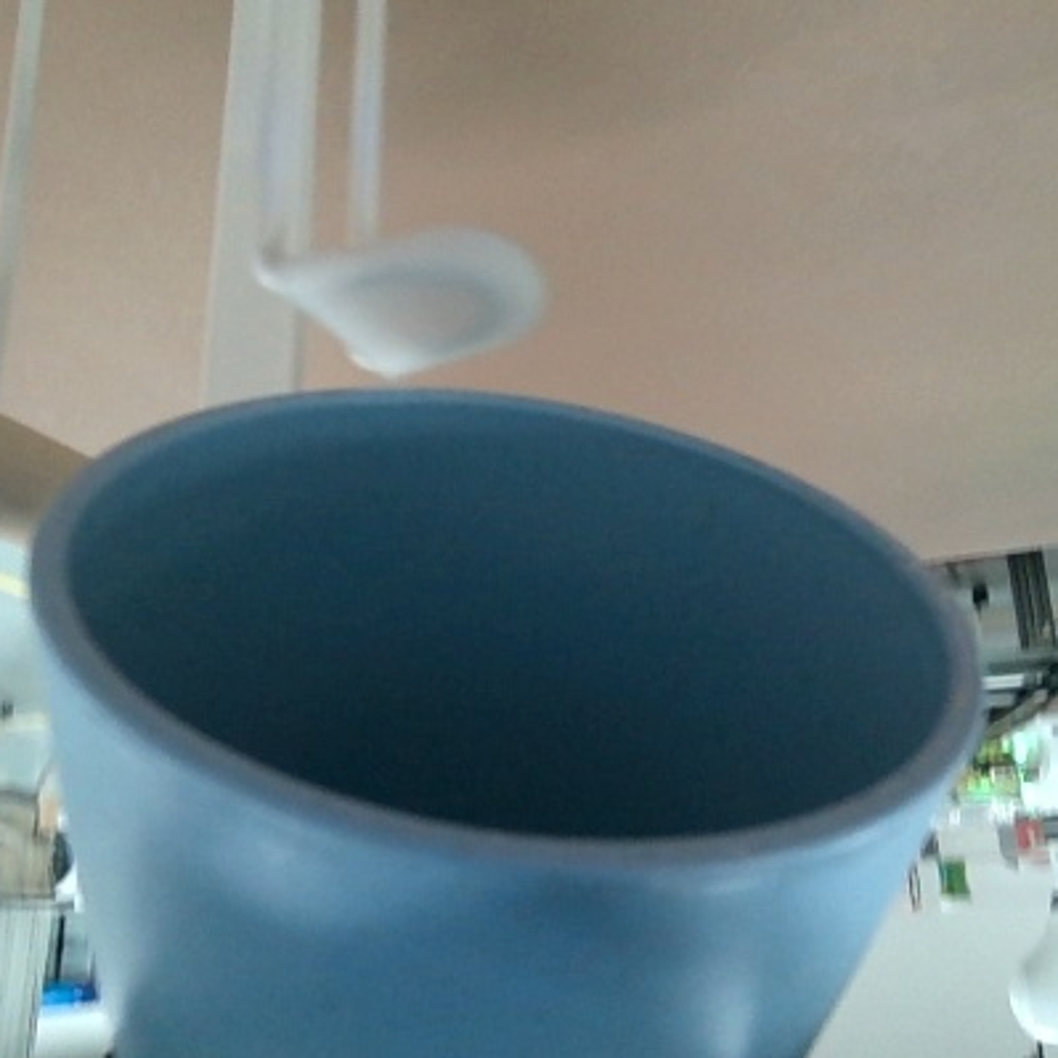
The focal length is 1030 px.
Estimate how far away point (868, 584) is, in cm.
10.1
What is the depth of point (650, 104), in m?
0.287
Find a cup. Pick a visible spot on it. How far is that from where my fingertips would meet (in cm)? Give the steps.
Where the fingertips would meet: at (461, 993), depth ≈ 16.4 cm
Cup: at (494, 863), depth ≈ 6.2 cm
Ahead = object depth - fingertip depth = 6.2 - 16.4 = -10.2 cm
Right of the fingertips ≈ 0.8 cm
Down from the fingertips ≈ -4.7 cm
Distance = √(ahead² + right² + down²) = √((-10.2)² + 0.8² + (-4.7)²) = 11.3 cm
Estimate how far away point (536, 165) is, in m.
0.310
